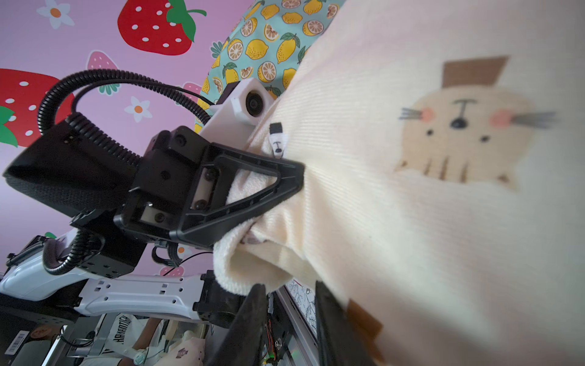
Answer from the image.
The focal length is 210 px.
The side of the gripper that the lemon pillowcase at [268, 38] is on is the left.
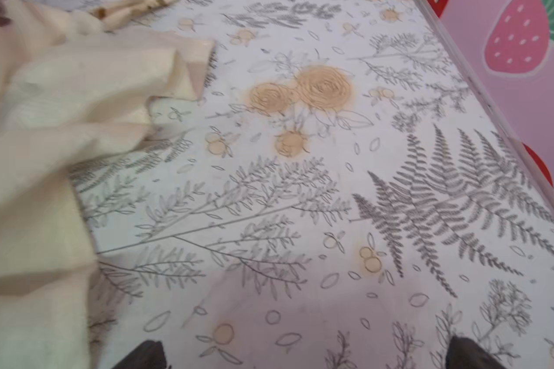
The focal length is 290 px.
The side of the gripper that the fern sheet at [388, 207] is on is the right.
